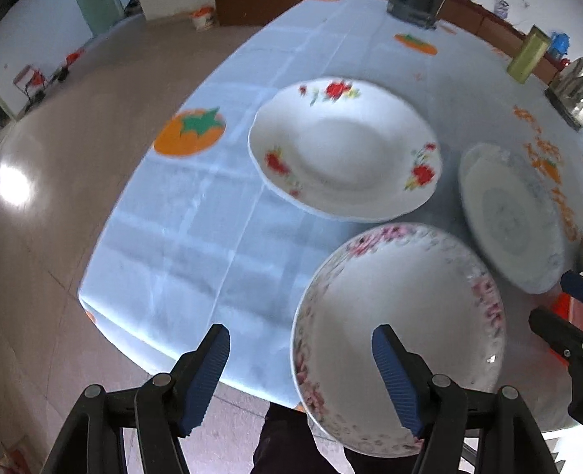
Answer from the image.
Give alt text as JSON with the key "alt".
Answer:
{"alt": "Dark gripper fingers in front of a table set with white floral plates on a light blue cloth"}
the depth at the red-rose plate at x=345, y=149?
Answer:
Maybe 24.2 centimeters.
the depth at the point at x=510, y=216?
Answer:
Close to 21.0 centimeters.
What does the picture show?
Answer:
Floral-edged plates and a plain pale dish sit on a table with a light blue, orange-patterned cloth, with dark gripper fingers in the foreground.
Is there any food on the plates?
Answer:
No, they're empty.
How far away from the viewer does the light blue tablecloth at x=197, y=224 sit?
Answer:
It's 21.8 centimeters away.
